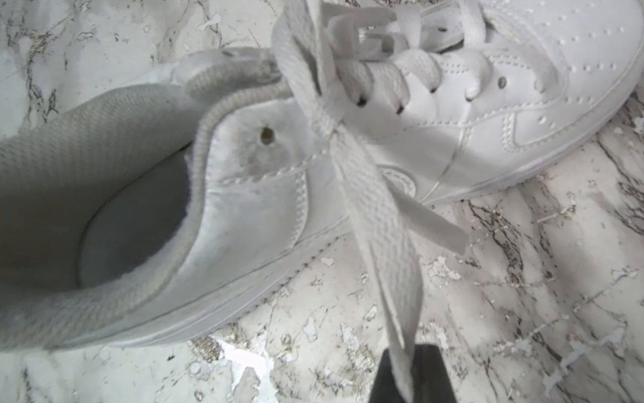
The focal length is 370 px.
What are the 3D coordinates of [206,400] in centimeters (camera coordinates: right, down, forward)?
(-5.0, 8.4, 19.5)

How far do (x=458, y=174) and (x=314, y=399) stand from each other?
0.116 meters

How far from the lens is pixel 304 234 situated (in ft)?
0.409

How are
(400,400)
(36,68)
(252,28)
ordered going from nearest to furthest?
1. (400,400)
2. (252,28)
3. (36,68)

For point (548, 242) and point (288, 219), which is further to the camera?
point (548, 242)

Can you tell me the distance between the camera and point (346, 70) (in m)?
0.102

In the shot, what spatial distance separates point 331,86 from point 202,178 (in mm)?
39

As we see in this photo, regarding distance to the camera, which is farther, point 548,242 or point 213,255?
point 548,242

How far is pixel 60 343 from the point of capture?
0.119 metres

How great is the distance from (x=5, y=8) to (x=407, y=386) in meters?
0.358

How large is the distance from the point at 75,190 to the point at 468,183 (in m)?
0.148

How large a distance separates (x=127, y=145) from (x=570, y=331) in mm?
194

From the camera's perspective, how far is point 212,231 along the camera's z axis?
0.349 ft

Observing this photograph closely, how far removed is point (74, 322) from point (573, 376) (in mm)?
182

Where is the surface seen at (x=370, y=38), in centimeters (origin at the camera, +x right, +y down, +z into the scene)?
(1.7, -5.3, 12.2)

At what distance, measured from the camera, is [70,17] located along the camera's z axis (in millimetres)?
279

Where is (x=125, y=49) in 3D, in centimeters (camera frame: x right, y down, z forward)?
(-12.2, -9.3, 26.0)

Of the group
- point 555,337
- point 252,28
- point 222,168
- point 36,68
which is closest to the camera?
point 222,168

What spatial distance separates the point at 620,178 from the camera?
156mm

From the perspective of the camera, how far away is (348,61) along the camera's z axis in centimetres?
10.4

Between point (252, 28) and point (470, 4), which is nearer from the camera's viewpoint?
point (470, 4)

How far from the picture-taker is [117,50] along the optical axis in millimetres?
261

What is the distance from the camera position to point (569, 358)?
15.0cm
